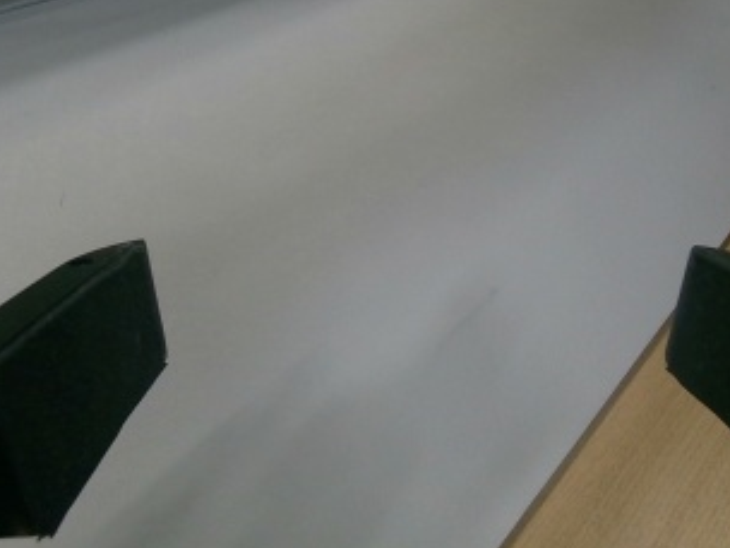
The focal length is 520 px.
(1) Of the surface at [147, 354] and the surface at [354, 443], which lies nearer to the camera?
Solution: surface at [147, 354]
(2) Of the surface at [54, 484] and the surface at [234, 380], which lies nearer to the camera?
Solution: surface at [54, 484]
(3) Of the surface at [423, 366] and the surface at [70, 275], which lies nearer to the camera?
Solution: surface at [70, 275]
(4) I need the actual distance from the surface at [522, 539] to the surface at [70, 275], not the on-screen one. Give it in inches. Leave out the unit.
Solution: 4.8
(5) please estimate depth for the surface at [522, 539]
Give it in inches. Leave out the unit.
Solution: 5.3
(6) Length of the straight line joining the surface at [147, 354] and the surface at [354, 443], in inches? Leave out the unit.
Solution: 2.5
